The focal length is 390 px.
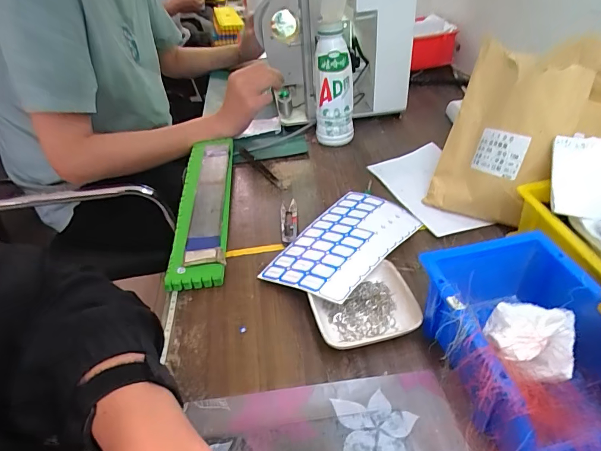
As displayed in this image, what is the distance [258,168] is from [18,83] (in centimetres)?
39.7

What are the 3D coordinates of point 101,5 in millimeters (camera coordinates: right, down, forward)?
(-368, -407, 737)

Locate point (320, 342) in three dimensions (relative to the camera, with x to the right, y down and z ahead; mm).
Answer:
(20, 114, 380)

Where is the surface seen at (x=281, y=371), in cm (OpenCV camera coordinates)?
(-1.7, 13.7, 36.8)

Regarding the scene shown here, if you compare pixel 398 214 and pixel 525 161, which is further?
pixel 398 214

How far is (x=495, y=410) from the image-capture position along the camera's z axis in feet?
0.809

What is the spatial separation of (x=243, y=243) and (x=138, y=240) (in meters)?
0.413

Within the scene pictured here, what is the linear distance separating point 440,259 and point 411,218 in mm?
166

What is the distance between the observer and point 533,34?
59.9 centimetres

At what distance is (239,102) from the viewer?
0.732m

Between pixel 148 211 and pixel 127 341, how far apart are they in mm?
535

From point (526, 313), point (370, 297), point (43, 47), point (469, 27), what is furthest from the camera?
point (469, 27)

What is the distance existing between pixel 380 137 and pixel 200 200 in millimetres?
366

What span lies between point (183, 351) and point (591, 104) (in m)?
0.588

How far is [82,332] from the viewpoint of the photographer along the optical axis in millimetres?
281

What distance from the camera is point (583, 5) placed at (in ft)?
1.900

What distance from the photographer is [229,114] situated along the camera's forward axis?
75.7 centimetres

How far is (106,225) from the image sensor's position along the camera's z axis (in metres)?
0.823

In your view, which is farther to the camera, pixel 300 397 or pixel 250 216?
pixel 250 216

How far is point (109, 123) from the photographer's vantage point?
79.7 cm

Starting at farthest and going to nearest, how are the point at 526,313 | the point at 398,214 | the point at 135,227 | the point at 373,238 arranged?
the point at 135,227 > the point at 398,214 > the point at 373,238 > the point at 526,313

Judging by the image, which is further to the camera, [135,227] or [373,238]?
[135,227]

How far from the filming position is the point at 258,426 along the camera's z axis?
32.2 cm
